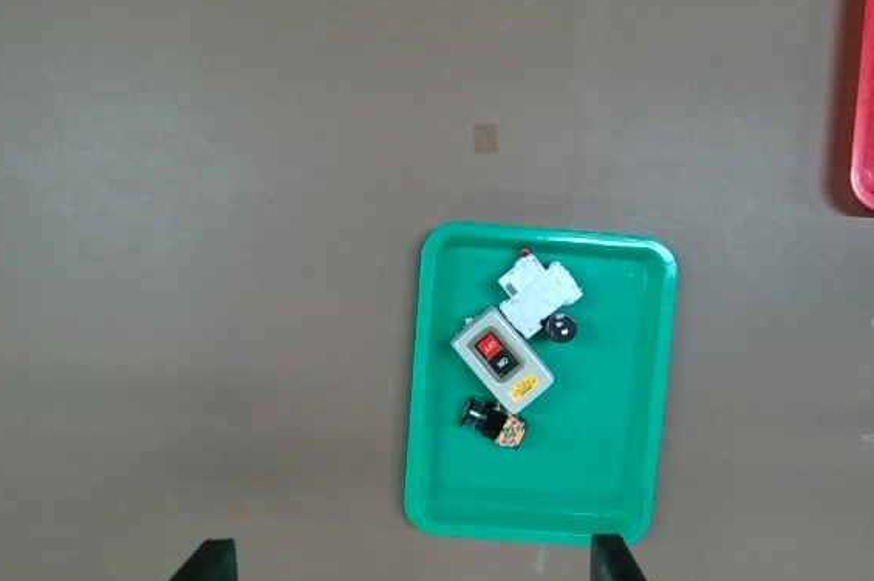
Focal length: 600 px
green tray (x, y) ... 573,487
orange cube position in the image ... not in the image
